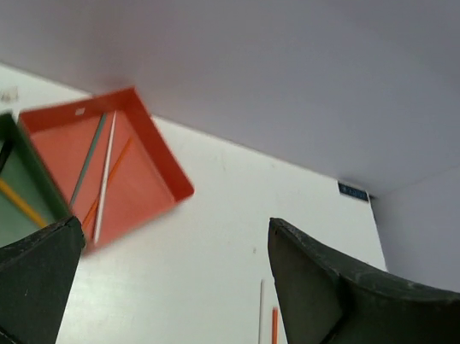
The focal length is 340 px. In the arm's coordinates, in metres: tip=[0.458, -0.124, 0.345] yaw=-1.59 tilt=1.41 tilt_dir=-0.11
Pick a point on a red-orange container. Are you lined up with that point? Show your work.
Red-orange container: pixel (149, 183)
Spot straight below the gripper: (45, 315)
Offset right in the image ≈ 0.118 m
Offset up in the image ≈ 0.211 m
Image right, in the arm's axes = (cos(yaw), sin(yaw)) = (cos(-1.59), sin(-1.59)) = (-0.019, -1.000)
Image up, in the arm's axes = (-sin(yaw), cos(yaw)) = (1.000, -0.019)
Move = offset right · image right + offset up · image up = 0.118 · (-0.019, -1.000) + 0.211 · (1.000, -0.019) = (0.209, -0.122) m
Goal = tip + move = (0.458, -0.124) + (0.209, -0.122) = (0.667, -0.246) m
Distance to move = √(0.209² + (-0.122)²) = 0.242 m
Lined up (within 0.02 m)? 0.242 ≥ 0.02, so no
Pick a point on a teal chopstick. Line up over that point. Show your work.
Teal chopstick: pixel (103, 117)
Spot straight below the gripper: (45, 315)
Offset right in the image ≈ 0.026 m
Offset up in the image ≈ 0.305 m
Image right, in the arm's axes = (cos(yaw), sin(yaw)) = (cos(-1.59), sin(-1.59)) = (-0.019, -1.000)
Image up, in the arm's axes = (-sin(yaw), cos(yaw)) = (1.000, -0.019)
Move = offset right · image right + offset up · image up = 0.026 · (-0.019, -1.000) + 0.305 · (1.000, -0.019) = (0.305, -0.032) m
Goal = tip + move = (0.458, -0.124) + (0.305, -0.032) = (0.763, -0.156) m
Distance to move = √(0.305² + (-0.032)²) = 0.307 m
Lined up already (within 0.02 m)? 0.307 ≥ 0.02, so no
